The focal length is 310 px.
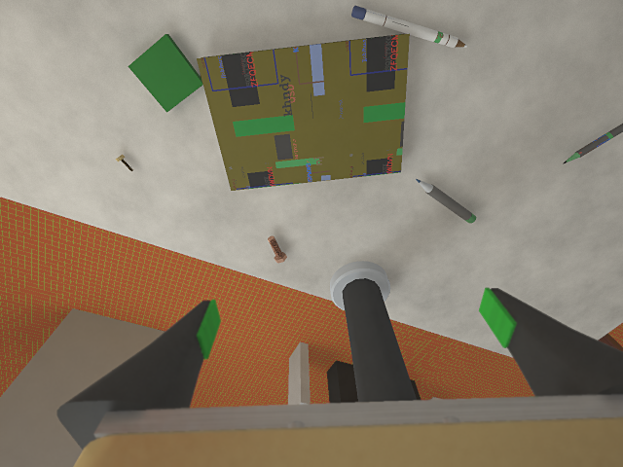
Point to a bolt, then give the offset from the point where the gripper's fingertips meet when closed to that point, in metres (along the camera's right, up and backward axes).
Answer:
(276,250), offset (-0.061, 0.004, -0.307)

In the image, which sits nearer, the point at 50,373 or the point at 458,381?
the point at 50,373

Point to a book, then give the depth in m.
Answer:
(309, 111), 0.324 m

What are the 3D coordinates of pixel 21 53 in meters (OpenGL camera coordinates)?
(-0.280, 0.175, -0.301)

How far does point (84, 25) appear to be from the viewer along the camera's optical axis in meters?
0.292

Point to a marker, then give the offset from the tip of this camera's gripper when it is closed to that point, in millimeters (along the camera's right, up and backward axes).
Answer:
(448, 201), offset (159, 67, -276)

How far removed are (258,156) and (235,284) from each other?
4.475 feet

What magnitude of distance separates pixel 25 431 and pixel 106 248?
29.88 inches

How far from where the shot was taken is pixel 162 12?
289 millimetres

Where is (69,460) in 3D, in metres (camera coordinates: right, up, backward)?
(-0.931, -0.875, -1.198)

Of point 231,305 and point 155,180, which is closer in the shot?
point 155,180

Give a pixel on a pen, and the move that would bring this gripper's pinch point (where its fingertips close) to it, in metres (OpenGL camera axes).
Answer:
[406, 27], offset (0.076, 0.222, -0.176)

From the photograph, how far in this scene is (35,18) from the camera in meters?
0.288

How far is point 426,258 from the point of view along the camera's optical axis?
459 mm

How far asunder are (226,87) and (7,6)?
0.202 meters

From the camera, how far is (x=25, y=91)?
12.59 inches

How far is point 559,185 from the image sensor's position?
1.319 feet

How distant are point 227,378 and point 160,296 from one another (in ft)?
2.611

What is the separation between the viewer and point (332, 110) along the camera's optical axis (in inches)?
12.78

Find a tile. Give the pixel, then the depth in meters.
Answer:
(166, 73), 0.309 meters

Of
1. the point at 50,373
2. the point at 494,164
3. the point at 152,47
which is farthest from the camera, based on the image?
the point at 50,373

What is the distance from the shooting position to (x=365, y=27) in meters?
0.301
